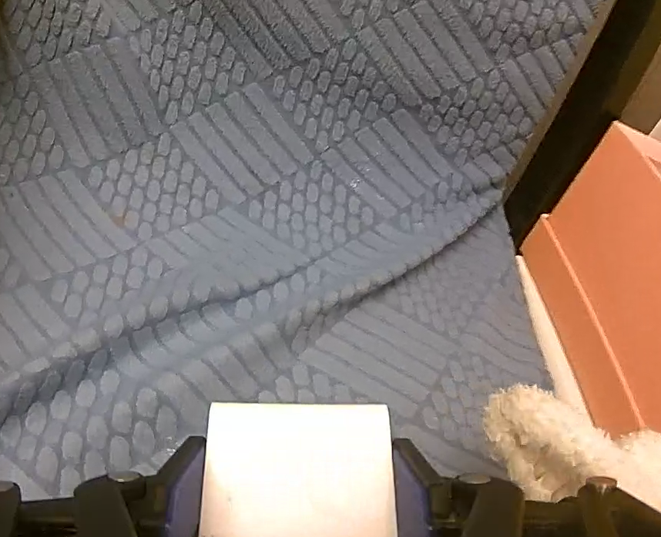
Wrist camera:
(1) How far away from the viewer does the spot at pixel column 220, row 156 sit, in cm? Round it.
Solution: 34 centimeters
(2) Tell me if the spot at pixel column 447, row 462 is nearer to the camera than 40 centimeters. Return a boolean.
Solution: true
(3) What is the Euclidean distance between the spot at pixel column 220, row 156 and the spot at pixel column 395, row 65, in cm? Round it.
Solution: 12 centimeters
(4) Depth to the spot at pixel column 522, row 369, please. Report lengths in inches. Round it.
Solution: 13 inches
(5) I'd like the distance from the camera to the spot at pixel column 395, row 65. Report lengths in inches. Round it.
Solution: 13 inches
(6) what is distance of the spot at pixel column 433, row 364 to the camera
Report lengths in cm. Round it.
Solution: 30 centimeters
